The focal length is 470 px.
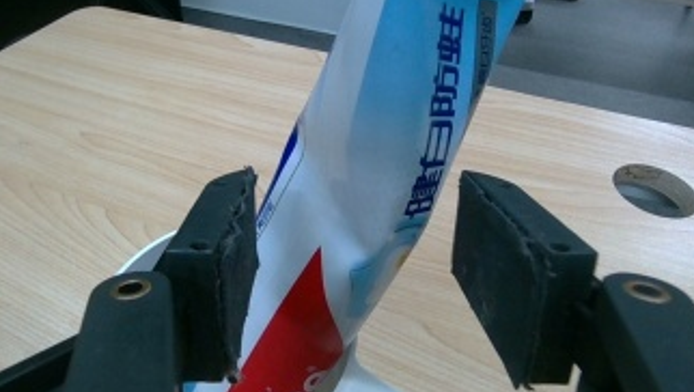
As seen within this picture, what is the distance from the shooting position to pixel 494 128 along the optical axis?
1.184 ft

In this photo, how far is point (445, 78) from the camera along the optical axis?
0.076 meters

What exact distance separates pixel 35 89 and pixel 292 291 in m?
0.394

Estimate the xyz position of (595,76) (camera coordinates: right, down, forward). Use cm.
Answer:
(77.3, -37.5, 149.5)

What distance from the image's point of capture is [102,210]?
11.14 inches

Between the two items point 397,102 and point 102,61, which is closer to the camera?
point 397,102

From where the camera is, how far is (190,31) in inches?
17.80

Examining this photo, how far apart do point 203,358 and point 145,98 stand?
0.346 m

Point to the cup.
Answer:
(143, 253)

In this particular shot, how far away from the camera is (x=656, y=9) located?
6.109ft

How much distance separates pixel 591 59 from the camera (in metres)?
1.566

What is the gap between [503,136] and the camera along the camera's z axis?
35.4 cm

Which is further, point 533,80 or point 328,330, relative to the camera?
point 533,80

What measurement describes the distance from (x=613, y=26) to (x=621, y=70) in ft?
1.033

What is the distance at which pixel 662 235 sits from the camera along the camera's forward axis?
294 millimetres

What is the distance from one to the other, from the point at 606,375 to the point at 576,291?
12mm

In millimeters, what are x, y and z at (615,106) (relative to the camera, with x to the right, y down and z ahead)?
(766, -258, 1381)

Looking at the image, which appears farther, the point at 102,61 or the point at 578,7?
the point at 578,7
